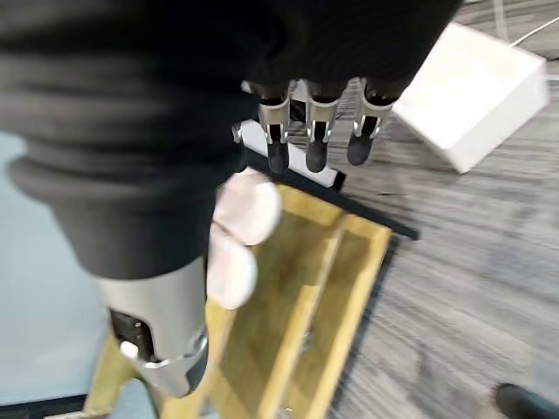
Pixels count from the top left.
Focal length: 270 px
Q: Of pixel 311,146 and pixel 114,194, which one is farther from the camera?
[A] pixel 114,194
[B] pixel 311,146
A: B
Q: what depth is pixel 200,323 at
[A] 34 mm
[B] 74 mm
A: B
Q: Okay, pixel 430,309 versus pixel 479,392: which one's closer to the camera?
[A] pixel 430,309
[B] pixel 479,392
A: B
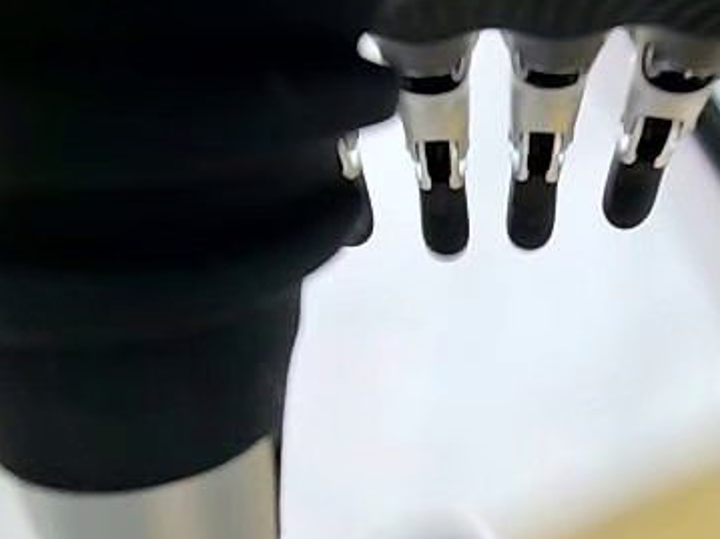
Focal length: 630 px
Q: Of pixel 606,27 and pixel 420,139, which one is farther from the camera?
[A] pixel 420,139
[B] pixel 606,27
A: A
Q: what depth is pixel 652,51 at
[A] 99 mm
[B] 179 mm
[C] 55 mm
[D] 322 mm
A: A
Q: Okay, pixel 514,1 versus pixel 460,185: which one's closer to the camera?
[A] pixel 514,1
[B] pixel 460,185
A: A
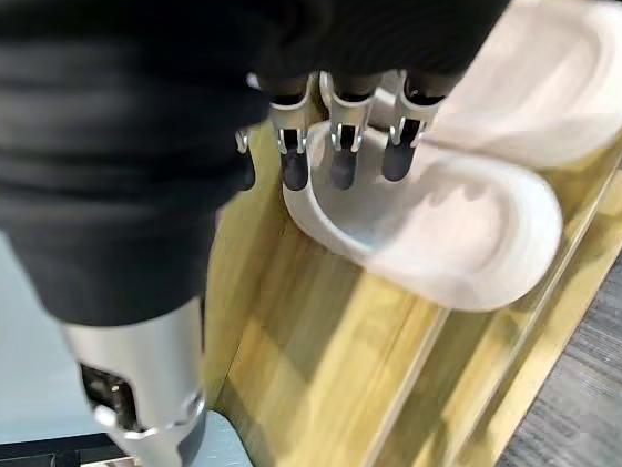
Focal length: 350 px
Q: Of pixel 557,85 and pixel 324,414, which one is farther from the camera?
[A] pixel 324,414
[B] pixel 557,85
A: A
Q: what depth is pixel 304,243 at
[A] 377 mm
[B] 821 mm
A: A
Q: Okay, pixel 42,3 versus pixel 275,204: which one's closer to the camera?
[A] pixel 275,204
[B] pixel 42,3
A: B
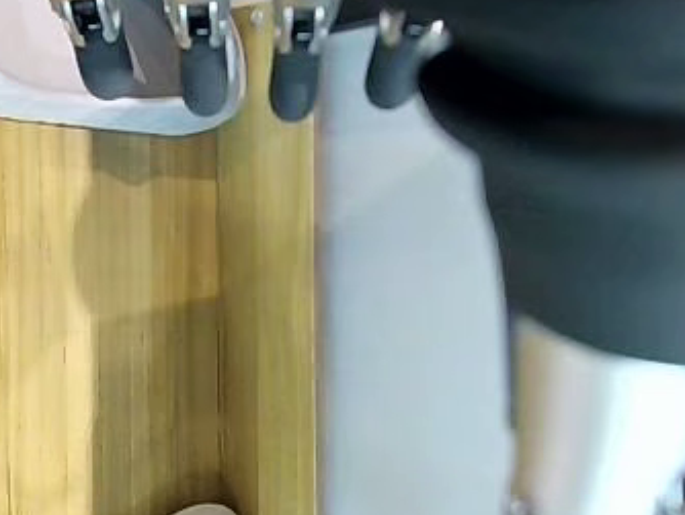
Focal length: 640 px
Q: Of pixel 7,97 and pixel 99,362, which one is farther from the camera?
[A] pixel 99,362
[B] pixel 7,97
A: A
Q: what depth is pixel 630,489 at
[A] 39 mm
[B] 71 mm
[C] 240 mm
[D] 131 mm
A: B
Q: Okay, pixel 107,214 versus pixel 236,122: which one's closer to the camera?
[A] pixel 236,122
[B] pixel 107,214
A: B
